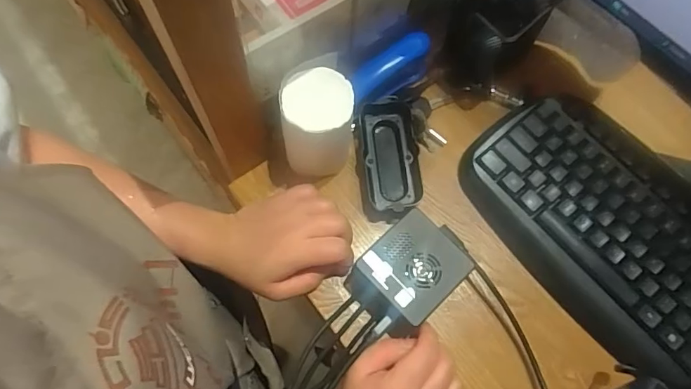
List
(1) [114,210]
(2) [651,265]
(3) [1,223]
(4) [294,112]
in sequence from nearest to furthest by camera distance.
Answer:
(3) [1,223] → (1) [114,210] → (4) [294,112] → (2) [651,265]

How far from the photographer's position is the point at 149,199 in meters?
0.411

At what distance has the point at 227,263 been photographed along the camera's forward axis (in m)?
0.410

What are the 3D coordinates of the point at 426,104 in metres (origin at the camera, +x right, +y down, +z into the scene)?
(0.084, -0.093, 0.487)

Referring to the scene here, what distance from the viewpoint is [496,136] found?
0.458 meters

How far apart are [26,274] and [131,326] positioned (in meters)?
0.059

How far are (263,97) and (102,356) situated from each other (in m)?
0.236

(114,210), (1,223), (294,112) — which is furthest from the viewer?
(294,112)

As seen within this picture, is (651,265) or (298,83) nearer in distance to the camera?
(298,83)

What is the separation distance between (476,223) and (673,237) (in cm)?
17.0

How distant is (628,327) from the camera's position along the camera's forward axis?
40.9 centimetres

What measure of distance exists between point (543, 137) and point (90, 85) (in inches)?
53.15

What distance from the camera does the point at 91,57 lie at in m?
1.376

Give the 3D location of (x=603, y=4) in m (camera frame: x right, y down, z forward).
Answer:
(0.220, -0.162, 0.402)

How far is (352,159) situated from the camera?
18.48 inches

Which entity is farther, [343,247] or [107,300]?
[343,247]

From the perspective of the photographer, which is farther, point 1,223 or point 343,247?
point 343,247

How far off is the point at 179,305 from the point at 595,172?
1.252 ft

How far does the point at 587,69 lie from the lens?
1.664ft

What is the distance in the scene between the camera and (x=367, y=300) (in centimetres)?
41.6

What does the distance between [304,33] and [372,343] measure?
25.7 cm

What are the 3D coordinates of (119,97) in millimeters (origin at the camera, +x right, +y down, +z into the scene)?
(-656, -282, 1364)

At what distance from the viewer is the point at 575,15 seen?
0.422m
